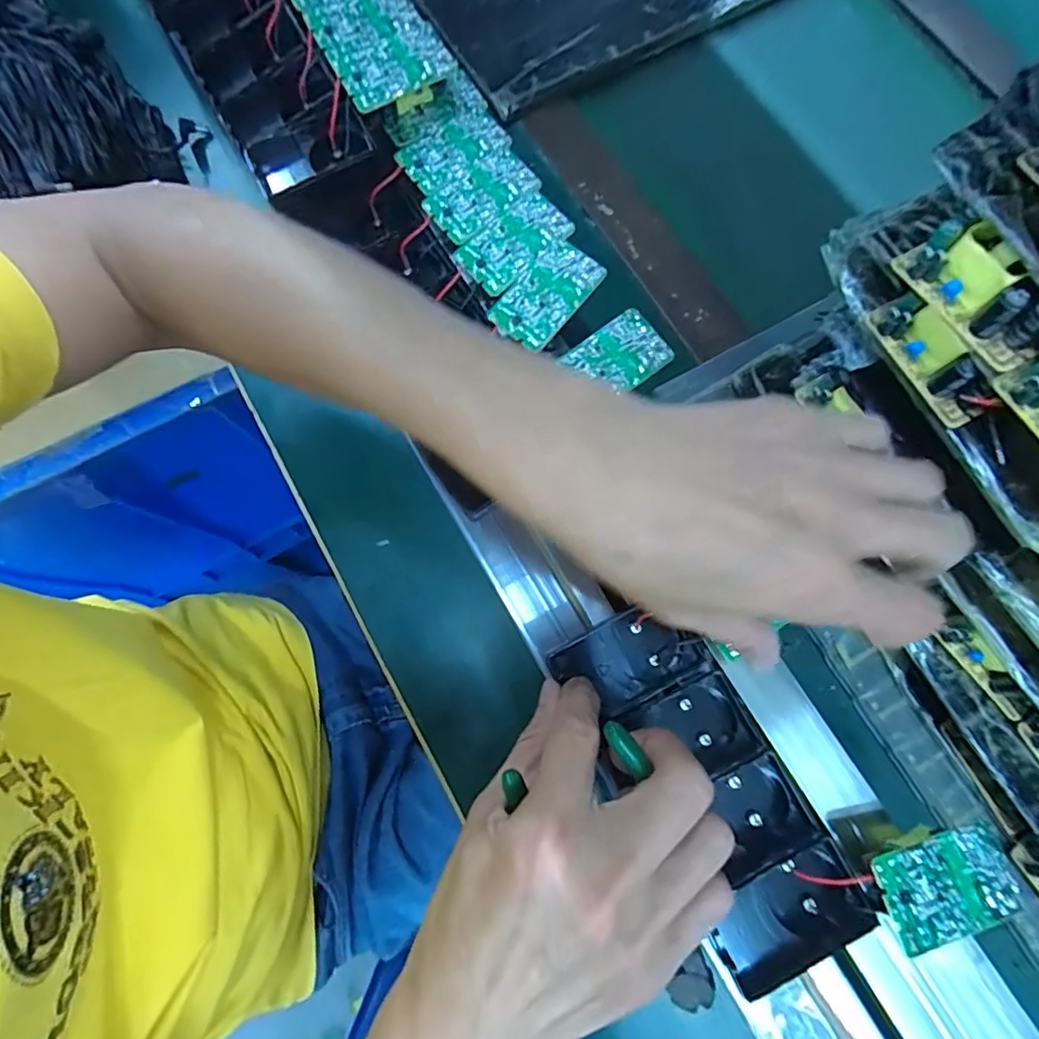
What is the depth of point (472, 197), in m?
0.32
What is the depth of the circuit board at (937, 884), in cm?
23.1
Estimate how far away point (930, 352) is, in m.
0.23
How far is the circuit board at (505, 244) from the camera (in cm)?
31.0
